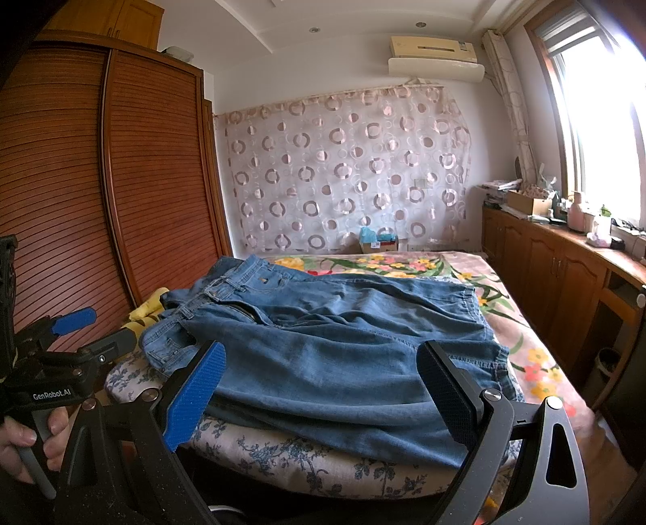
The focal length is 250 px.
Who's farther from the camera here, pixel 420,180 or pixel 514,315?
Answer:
pixel 420,180
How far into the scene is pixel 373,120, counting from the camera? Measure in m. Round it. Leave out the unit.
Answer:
1.8
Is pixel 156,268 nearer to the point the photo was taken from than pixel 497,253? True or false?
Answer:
True
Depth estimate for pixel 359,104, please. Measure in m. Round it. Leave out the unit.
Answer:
1.8
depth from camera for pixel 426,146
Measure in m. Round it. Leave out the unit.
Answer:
1.8
